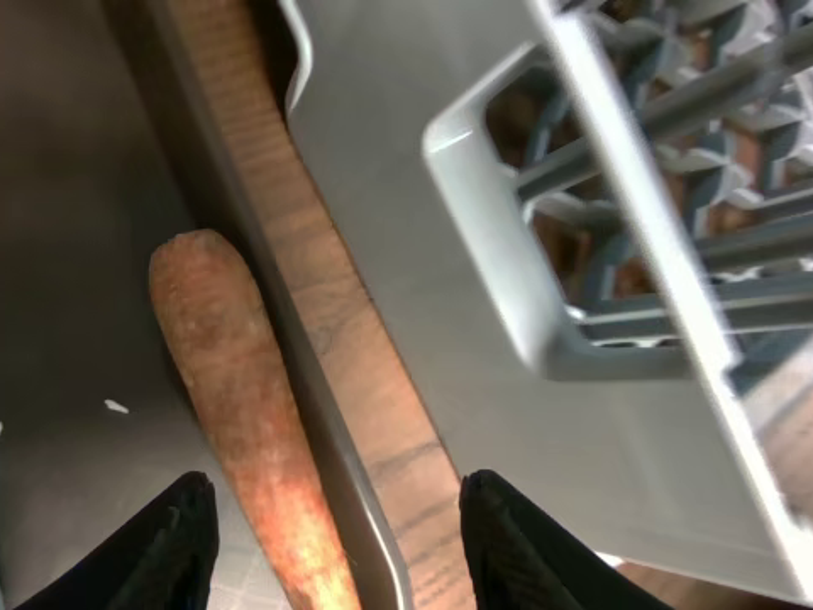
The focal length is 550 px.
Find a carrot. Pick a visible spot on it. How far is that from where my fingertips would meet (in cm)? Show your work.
Where the fingertips would meet: pixel (328, 500), depth: about 9.5 cm
Carrot: pixel (204, 290), depth: about 13.4 cm
Forward = object depth - fingertip depth = 13.4 - 9.5 = 3.9 cm
Right of the fingertips: about -3.1 cm
Down from the fingertips: about -3.7 cm
Straight-line distance = sqrt(forward^2 + right^2 + down^2) = sqrt(3.9^2 + (-3.1)^2 + (-3.7)^2) = 6.2 cm
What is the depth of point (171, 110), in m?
0.161
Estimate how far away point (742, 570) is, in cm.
10.0
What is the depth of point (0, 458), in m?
0.139
